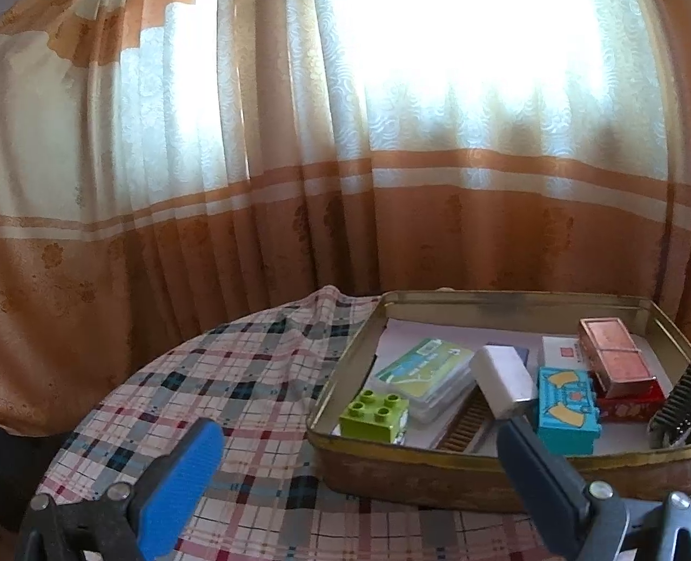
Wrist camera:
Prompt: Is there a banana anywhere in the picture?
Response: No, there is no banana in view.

Prompt: If you stretched a string from the white block located at x=504, y=381 straight to the plaid cloth located at x=239, y=378, how long would it be? Use cm. Just the number.
Response: 23.9

Prompt: Could you estimate how far the white block located at x=504, y=381 is from the camera? Use cm. Just the number.
Response: 18.5

Prompt: The copper box located at x=618, y=357 — depth? Use cm. Just the number.
Response: 17.2

Prompt: I need to know: is the brass tin tray located at x=477, y=478 over 30cm from the camera?
Response: no

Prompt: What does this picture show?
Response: A robot gripper faces a metal tray of small items, including a green toy brick and several little boxes, on a plaid cloth in front of a curtained window.

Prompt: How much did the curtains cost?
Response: The photo can't tell us what the curtains cost.

